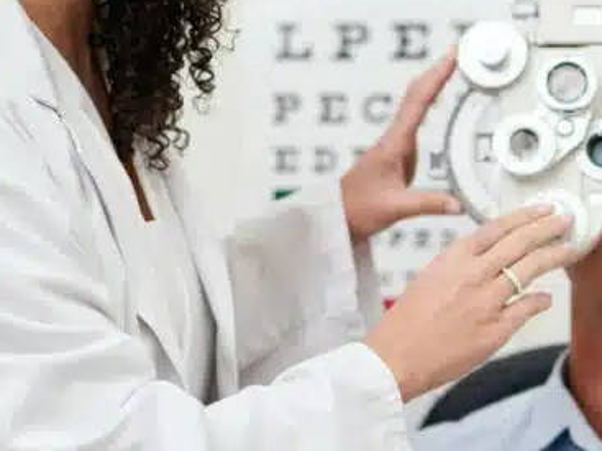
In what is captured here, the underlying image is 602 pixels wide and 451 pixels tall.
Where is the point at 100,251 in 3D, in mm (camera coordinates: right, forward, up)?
(-142, 1388, -18)

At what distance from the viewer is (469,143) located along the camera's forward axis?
154 cm

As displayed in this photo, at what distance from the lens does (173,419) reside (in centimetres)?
128

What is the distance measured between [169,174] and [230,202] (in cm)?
44

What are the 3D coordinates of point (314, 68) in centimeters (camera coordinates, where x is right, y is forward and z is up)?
(1, 205, 17)

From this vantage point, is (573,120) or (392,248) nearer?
(573,120)

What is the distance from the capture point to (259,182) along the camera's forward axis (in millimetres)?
2058

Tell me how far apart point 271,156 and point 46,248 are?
778 mm

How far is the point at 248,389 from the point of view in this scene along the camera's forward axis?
1.34 metres

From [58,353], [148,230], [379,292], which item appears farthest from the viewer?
[379,292]

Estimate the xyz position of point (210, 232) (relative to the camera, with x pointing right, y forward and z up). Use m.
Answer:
(-0.07, 1.59, -0.01)

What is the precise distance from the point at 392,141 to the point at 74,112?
1.16ft

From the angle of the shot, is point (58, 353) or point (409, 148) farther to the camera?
point (409, 148)

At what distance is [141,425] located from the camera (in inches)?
49.9

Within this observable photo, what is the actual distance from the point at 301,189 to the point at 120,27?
0.30m

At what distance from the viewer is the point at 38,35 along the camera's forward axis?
1467 mm

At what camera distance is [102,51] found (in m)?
1.66

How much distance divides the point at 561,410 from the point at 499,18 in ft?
1.75

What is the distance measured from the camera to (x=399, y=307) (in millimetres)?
1411

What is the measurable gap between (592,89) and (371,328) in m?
0.36

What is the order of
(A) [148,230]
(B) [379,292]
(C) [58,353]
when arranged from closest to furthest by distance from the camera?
1. (C) [58,353]
2. (A) [148,230]
3. (B) [379,292]

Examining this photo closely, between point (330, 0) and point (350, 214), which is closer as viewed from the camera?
point (350, 214)

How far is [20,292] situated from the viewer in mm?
1262
